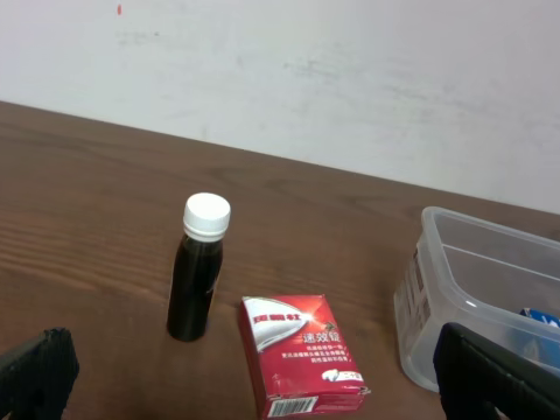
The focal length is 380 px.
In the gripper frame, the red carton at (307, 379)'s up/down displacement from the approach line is 5.1 inches down.
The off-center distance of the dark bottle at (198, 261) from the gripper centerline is 1.2 inches left.
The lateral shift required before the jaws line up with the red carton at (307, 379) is 1.5 inches right.
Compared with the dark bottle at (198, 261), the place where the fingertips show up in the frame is lower.
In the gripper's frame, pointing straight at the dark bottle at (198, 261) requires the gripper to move down.
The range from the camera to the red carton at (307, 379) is 9.4 inches.
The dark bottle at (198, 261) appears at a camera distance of 9.9 inches.
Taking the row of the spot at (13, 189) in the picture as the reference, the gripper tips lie below it.
